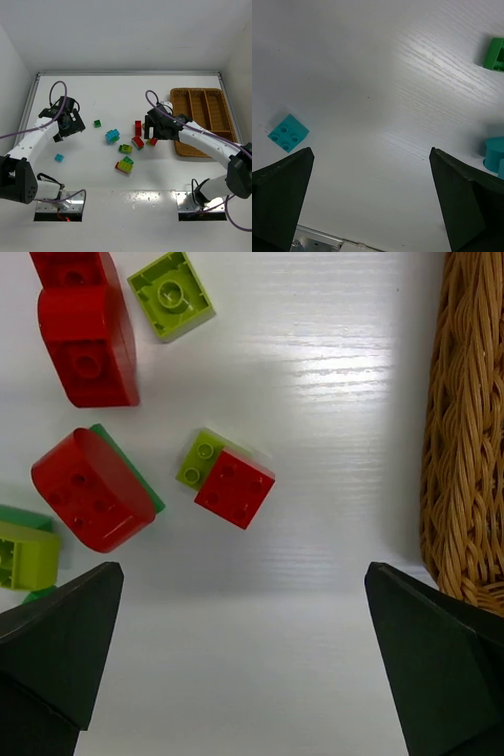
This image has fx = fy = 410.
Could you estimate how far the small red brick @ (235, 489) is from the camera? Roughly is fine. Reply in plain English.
Measured from the camera, the small red brick @ (235, 489) is 8 in away.

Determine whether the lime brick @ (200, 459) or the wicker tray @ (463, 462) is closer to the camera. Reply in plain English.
Checking the lime brick @ (200, 459) against the wicker tray @ (463, 462), the one with less depth is the wicker tray.

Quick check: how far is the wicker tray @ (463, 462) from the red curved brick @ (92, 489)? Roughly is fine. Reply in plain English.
The real-world distance between the wicker tray @ (463, 462) and the red curved brick @ (92, 489) is approximately 7 in.

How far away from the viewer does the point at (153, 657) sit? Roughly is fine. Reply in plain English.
Measured from the camera, the point at (153, 657) is 11 in away.

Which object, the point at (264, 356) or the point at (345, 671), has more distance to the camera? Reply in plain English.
Measured from the camera, the farther of the point at (264, 356) and the point at (345, 671) is the point at (345, 671).

